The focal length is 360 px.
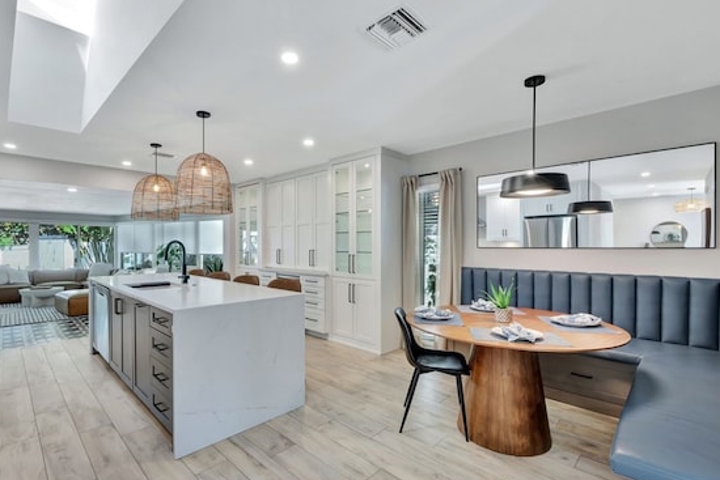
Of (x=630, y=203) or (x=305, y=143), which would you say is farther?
(x=305, y=143)

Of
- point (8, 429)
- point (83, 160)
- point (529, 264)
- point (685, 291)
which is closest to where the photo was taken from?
point (8, 429)

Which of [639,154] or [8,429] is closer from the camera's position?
[8,429]

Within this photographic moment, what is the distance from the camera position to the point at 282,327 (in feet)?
8.69

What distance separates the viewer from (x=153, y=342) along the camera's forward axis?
237cm

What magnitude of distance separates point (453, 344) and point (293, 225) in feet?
9.59

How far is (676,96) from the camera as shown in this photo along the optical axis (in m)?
3.02

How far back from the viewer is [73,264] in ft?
34.5

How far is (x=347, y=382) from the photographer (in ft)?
10.9

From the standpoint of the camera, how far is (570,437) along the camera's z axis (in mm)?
2456

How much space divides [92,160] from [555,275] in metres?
5.91

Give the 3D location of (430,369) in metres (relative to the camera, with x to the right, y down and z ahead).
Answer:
(0.46, 0.87, 2.37)

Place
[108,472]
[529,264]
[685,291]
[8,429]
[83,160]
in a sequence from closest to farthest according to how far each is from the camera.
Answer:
[108,472], [8,429], [685,291], [529,264], [83,160]

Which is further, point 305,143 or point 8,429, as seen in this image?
point 305,143

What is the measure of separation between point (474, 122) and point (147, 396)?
3.68 metres

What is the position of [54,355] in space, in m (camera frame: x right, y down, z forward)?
(-3.52, 1.33, 3.85)

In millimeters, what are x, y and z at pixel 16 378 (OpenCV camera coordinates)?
(-3272, 1321, 3148)

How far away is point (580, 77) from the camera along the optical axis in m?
2.69

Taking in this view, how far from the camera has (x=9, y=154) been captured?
4342 millimetres

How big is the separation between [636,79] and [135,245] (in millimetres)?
12214

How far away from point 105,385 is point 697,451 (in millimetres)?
3971

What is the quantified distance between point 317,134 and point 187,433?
2.94 metres

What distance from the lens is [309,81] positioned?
8.60 ft
